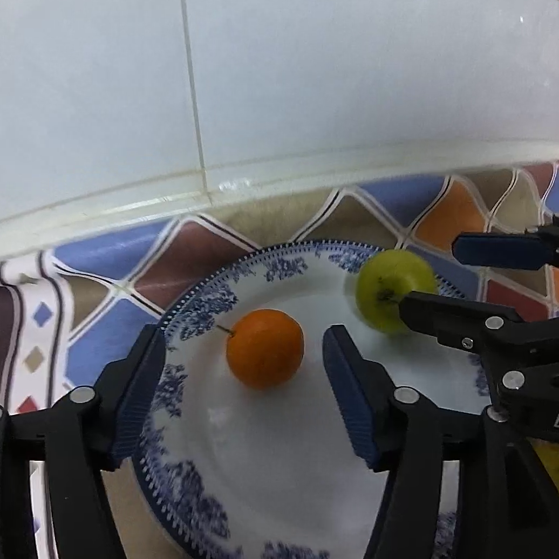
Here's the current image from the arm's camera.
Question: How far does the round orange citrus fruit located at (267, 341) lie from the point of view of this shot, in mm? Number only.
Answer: 148

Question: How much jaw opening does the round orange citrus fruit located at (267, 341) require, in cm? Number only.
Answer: 3.7

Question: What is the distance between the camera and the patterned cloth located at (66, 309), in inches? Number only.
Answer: 8.2

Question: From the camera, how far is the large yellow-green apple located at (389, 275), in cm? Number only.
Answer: 16.4

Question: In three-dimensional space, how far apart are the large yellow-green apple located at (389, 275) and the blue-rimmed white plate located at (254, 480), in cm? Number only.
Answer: 12.4

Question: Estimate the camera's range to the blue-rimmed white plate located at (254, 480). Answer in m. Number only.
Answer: 0.128

